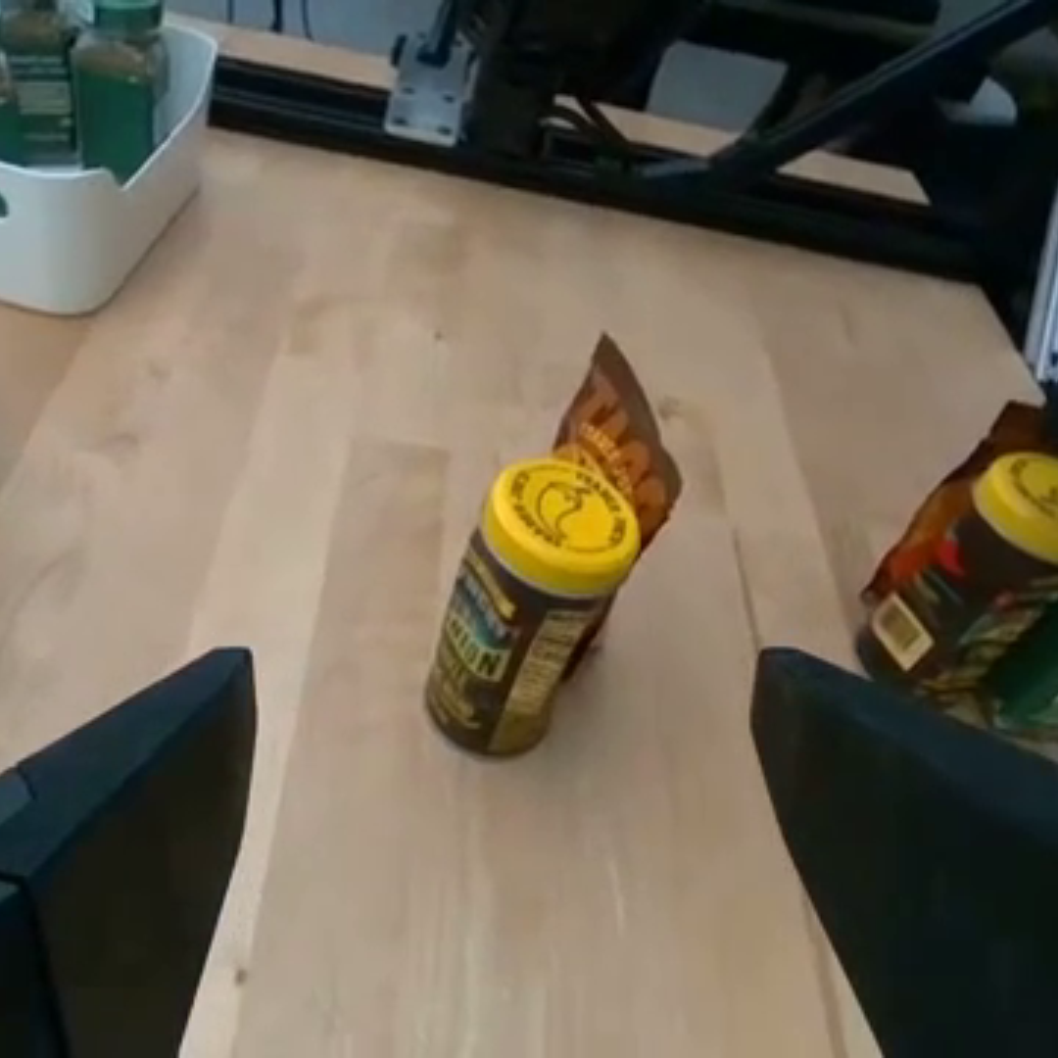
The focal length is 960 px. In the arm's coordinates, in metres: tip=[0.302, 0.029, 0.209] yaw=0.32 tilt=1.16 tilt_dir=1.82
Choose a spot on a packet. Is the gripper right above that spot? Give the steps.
Packet: pixel (627, 462)
Spot straight below the gripper: below the image
Offset right in the image ≈ 0.080 m
Offset up in the image ≈ 0.183 m
Image right, in the arm's axes = (cos(yaw), sin(yaw)) = (cos(0.32), sin(0.32)) = (0.949, 0.315)
Image up, in the arm's axes = (-sin(yaw), cos(yaw)) = (-0.315, 0.949)
Move = offset right * image right + offset up * image up = 0.080 * (0.949, 0.315) + 0.183 * (-0.315, 0.949) = (0.018, 0.199) m
New position = tip + move = (0.302, 0.029) + (0.018, 0.199) = (0.320, 0.228) m
Distance to move = sqrt(0.018^2 + 0.199^2) = 0.200 m
Lined up (within 0.02 m)? 0.200 >= 0.02, so no
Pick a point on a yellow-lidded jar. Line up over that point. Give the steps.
Yellow-lidded jar: pixel (539, 601)
Spot straight below the gripper: below the image
Offset right in the image ≈ 0.047 m
Offset up in the image ≈ 0.130 m
Image right, in the arm's axes = (cos(yaw), sin(yaw)) = (cos(0.32), sin(0.32)) = (0.949, 0.315)
Image up, in the arm's axes = (-sin(yaw), cos(yaw)) = (-0.315, 0.949)
Move = offset right * image right + offset up * image up = 0.047 * (0.949, 0.315) + 0.130 * (-0.315, 0.949) = (0.004, 0.138) m
New position = tip + move = (0.302, 0.029) + (0.004, 0.138) = (0.306, 0.167) m
Distance to move = sqrt(0.004^2 + 0.138^2) = 0.138 m
Lined up before the move (within 0.02 m)? 0.138 >= 0.02, so no
